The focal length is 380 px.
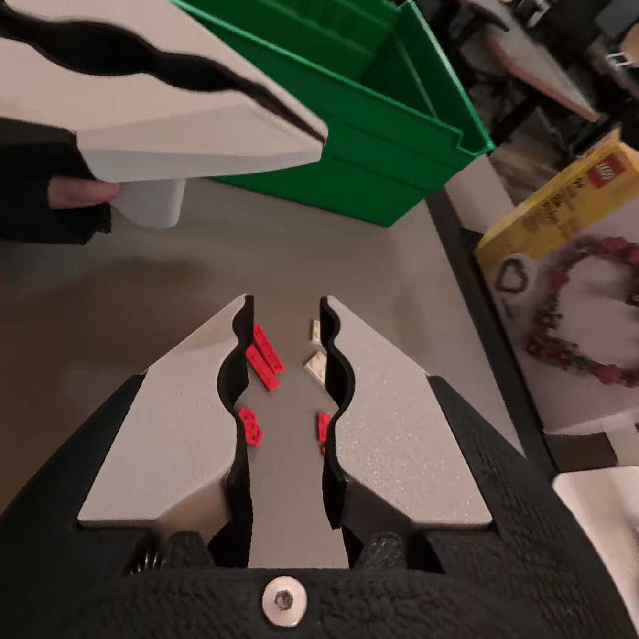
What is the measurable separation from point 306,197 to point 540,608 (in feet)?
0.961

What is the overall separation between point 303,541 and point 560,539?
0.498ft

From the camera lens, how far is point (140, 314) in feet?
0.657

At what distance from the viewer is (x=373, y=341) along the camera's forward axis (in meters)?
0.109

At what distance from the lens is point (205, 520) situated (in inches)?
2.62

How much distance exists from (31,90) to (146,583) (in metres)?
0.111

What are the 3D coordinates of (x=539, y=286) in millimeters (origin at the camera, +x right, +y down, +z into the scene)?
(189, -26, 355)

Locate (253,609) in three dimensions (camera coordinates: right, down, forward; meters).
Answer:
(-0.009, 0.037, 0.047)

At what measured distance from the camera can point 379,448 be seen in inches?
3.00

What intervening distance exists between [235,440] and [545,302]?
13.55 inches

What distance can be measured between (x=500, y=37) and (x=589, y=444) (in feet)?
7.184

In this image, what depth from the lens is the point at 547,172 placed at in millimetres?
3670

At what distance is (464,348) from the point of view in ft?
1.092

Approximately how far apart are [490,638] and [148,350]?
18.4cm

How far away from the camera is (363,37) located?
0.399 metres

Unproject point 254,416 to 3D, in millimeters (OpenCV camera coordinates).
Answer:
(-35, 52, 200)

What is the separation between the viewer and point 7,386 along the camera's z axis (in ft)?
0.502

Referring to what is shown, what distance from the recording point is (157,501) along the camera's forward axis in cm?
6.3
